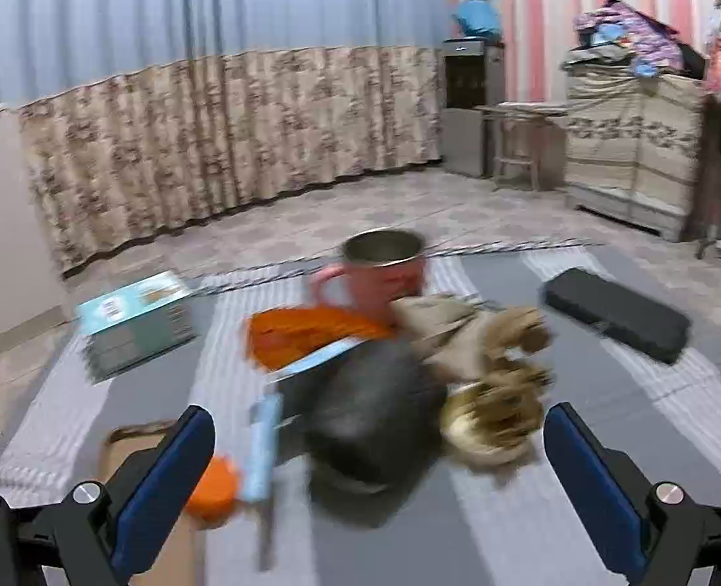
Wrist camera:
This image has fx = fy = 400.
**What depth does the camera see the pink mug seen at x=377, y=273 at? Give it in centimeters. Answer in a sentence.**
In camera coordinates, the pink mug seen at x=377, y=273 has a depth of 31.9cm.

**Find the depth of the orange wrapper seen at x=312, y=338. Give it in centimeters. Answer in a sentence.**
The camera sees the orange wrapper seen at x=312, y=338 at a depth of 26.1cm.

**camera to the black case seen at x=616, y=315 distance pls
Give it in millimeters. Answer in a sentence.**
The camera sees the black case seen at x=616, y=315 at a depth of 319mm.

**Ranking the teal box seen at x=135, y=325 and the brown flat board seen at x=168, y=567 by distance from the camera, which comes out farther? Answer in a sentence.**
Of the pair the teal box seen at x=135, y=325 and the brown flat board seen at x=168, y=567, the one farther out is the teal box.

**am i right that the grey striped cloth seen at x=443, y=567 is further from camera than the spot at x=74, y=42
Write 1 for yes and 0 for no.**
0

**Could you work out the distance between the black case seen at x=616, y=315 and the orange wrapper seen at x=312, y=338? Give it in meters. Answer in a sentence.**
In the real scene, the black case seen at x=616, y=315 and the orange wrapper seen at x=312, y=338 are separated by 0.273m, point to point.

